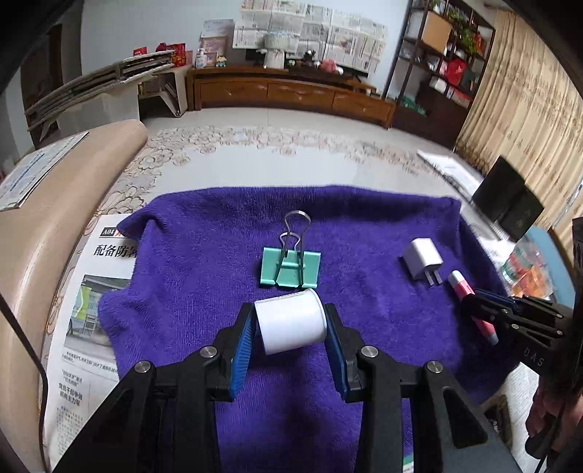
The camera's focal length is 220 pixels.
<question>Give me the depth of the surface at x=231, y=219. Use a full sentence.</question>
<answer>Measured from the camera, the surface at x=231, y=219 is 18.0 cm away.</answer>
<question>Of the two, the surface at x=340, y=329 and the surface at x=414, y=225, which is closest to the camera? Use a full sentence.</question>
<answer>Of the two, the surface at x=340, y=329 and the surface at x=414, y=225, the one nearest the camera is the surface at x=340, y=329.</answer>
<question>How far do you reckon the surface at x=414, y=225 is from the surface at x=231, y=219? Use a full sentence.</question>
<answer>The distance separating the surface at x=414, y=225 and the surface at x=231, y=219 is roughly 19.3 cm.</answer>
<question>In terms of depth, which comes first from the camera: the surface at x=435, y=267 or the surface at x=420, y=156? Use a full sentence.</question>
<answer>Of the surface at x=435, y=267 and the surface at x=420, y=156, the camera is closer to the surface at x=435, y=267.</answer>
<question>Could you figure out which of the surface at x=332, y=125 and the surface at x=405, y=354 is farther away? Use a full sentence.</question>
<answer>Comparing the surface at x=332, y=125 with the surface at x=405, y=354, the object at greater depth is the surface at x=332, y=125.</answer>
